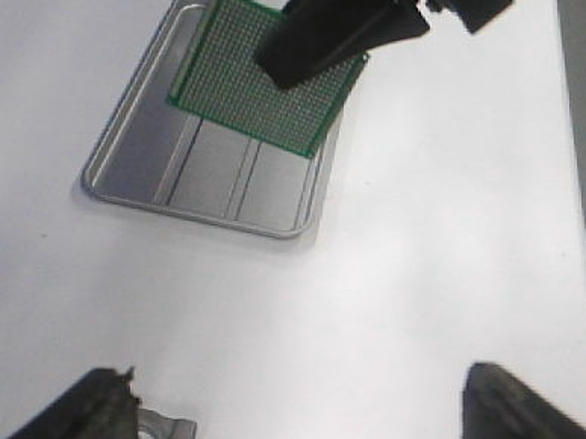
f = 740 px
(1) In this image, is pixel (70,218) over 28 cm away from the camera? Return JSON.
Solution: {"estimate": true}
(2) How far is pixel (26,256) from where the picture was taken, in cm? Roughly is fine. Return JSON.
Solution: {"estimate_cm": 43}
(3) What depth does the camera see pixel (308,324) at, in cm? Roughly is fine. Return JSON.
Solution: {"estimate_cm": 42}
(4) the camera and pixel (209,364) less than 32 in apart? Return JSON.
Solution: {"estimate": true}
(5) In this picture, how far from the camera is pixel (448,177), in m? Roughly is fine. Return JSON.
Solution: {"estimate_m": 0.52}
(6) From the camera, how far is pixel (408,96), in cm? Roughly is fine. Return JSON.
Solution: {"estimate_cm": 58}
